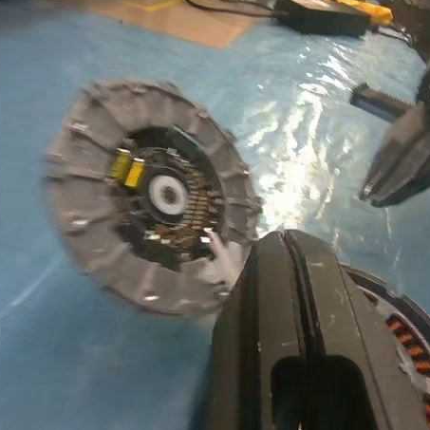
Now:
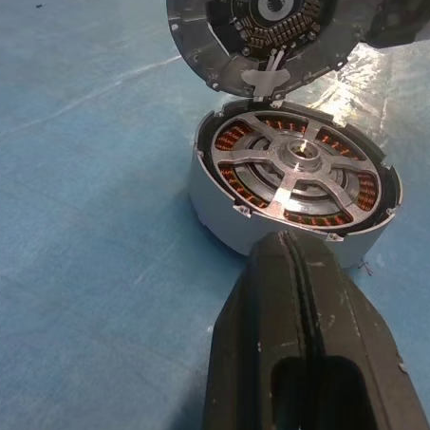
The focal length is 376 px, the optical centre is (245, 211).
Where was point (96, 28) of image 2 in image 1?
hidden
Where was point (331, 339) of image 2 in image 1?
on the gripper
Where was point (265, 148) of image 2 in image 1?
hidden
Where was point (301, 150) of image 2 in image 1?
hidden
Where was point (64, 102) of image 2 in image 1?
[34, 278]
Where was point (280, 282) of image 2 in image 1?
on the gripper
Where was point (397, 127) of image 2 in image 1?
[405, 229]
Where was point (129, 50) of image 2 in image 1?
hidden
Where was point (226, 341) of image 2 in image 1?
on the gripper
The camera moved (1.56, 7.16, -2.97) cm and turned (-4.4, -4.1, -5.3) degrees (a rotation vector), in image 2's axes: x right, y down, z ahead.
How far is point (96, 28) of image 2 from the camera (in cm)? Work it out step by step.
Same point in image 1: hidden, so can't triangulate
Depth by eye ≈ 29.4 cm
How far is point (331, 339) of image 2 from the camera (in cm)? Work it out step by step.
Same point in image 1: it moves with the camera, so can't triangulate
Depth by eye ≈ 6.1 cm
